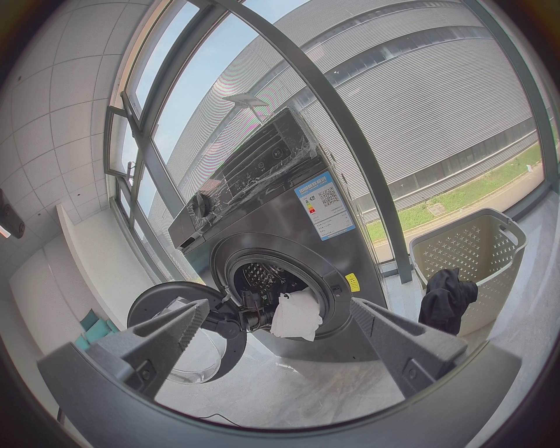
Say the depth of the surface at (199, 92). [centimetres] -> 82 centimetres
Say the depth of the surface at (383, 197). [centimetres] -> 55 centimetres
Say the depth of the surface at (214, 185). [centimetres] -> 33 centimetres
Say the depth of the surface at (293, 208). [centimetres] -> 28 centimetres
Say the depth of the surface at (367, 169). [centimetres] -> 54 centimetres
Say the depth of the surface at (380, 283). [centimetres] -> 28 centimetres
